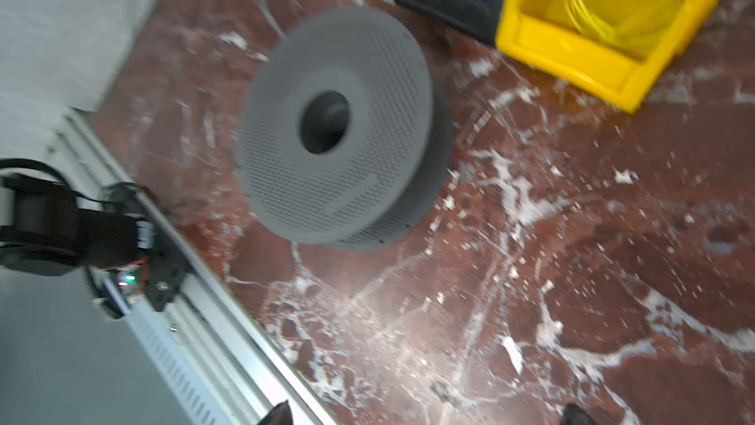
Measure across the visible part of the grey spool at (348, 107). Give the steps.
Real size: about 19.5 cm
Edge pixels: (331, 245), (361, 8)
Size in pixels = sqrt((361 - 331)^2 + (245 - 8)^2) = 239 px
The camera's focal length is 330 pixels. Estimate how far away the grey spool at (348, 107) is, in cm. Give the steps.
Depth = focal length * real size / size in pixels = 330 * 19.5 / 239 = 26.9 cm
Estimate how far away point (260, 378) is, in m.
0.354
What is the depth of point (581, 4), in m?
0.245
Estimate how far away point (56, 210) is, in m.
0.334
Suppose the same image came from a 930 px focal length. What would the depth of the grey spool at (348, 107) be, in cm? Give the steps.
Depth = focal length * real size / size in pixels = 930 * 19.5 / 239 = 75.9 cm
